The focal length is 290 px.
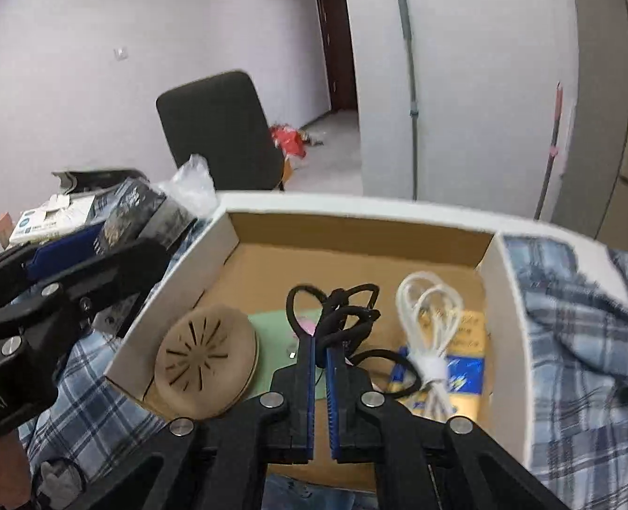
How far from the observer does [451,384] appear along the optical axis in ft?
0.438

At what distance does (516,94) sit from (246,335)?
1247mm

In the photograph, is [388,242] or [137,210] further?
[388,242]

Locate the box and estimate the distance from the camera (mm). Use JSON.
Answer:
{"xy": [502, 311], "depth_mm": 161}

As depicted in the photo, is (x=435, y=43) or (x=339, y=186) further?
(x=339, y=186)

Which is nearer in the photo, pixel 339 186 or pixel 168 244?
pixel 168 244

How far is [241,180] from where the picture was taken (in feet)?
3.383

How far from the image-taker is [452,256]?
0.215 meters

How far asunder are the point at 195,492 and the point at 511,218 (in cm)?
36.8

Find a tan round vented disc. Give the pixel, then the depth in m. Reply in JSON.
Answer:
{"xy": [205, 358], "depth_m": 0.162}

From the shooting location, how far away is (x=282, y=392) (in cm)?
8.4

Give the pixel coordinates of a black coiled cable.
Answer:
[343, 317]

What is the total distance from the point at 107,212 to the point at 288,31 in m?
3.211

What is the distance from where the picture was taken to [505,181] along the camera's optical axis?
103.3 centimetres

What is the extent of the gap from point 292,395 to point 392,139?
1272 mm

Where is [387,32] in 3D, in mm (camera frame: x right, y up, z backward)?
(292, 895, -869)

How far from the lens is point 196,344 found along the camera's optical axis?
0.171 m

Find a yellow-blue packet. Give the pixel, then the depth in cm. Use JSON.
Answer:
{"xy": [456, 363], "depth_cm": 14.2}

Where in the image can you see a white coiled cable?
(431, 325)

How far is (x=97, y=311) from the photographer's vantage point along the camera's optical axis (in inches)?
3.02

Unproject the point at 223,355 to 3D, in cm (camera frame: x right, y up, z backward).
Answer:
(-5.4, -5.9, -15.8)

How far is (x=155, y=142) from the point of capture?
1.561 metres
